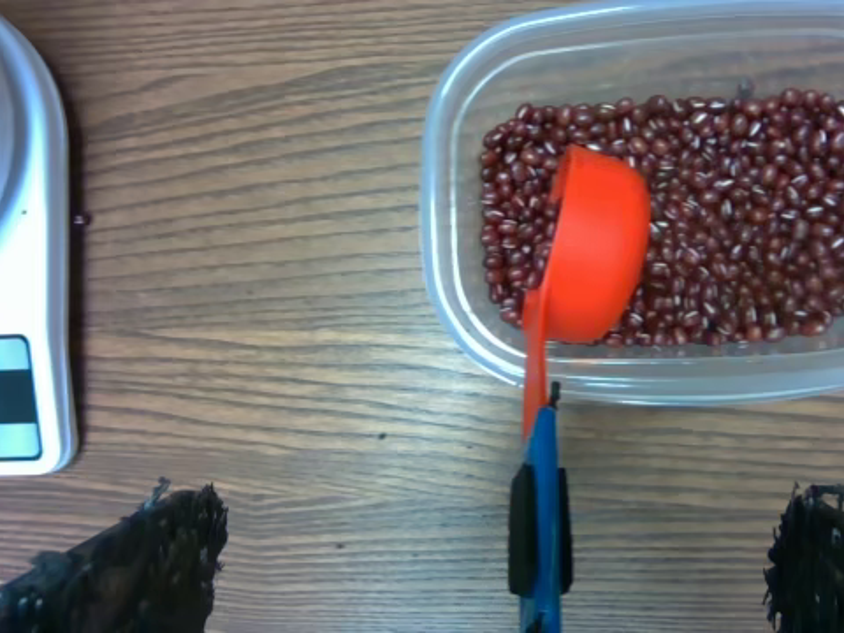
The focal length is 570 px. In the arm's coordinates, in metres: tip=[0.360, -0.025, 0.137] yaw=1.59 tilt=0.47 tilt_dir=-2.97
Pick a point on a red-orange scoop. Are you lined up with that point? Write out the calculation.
Red-orange scoop: at (577, 299)
Going straight down, the gripper lands at: (515, 481)
Offset right in the picture: about 0.015 m
Offset up in the picture: about 0.042 m
Picture right, in the arm's axes = (cos(yaw), sin(yaw)) = (cos(1.59), sin(1.59)) = (-0.019, 1.000)
Picture up, in the arm's axes = (-sin(yaw), cos(yaw)) = (-1.000, -0.019)
Move = offset right * picture right + offset up * picture up = 0.015 * (-0.019, 1.000) + 0.042 * (-1.000, -0.019) = (-0.042, 0.014) m
New position = tip + move = (0.360, -0.025) + (-0.042, 0.014) = (0.318, -0.011) m
Length of the move = sqrt((-0.042)^2 + 0.014^2) = 0.044 m
Lined up (within 0.02 m)? 0.044 >= 0.02, so no
